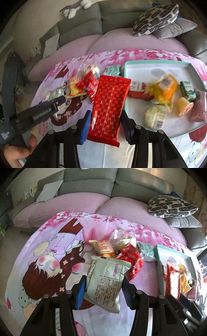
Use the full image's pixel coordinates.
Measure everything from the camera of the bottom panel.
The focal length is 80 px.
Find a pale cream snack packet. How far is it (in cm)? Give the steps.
Location: (105, 283)
Edge pixels: (86, 279), (121, 287)
Size in pixels = √((121 - 86)² + (287 - 279)²) = 36 px
Physical size ≈ 4.8 cm
Distance = focal length · physical size / size in pixels = 80 · 4.8 / 36 = 10.7 cm
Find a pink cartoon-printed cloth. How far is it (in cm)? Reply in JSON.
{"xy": [54, 248], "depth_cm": 21.1}
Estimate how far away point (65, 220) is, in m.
0.296
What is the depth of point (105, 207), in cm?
44.1
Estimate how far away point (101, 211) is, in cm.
41.7
